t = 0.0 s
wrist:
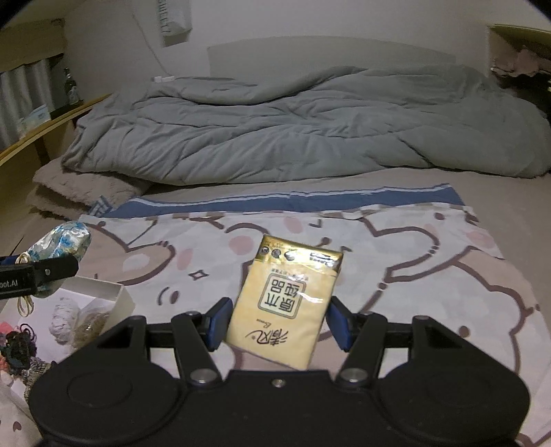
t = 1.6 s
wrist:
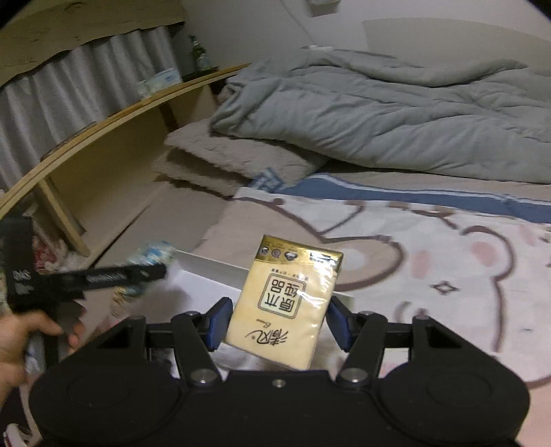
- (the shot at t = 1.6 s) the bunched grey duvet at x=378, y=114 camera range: 20.5 inches.
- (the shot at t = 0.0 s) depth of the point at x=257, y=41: 33.4 inches.
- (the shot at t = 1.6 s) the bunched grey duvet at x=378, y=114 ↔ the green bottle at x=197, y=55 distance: 37.7 inches.
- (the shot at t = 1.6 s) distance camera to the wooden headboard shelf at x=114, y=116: 21.8 inches.
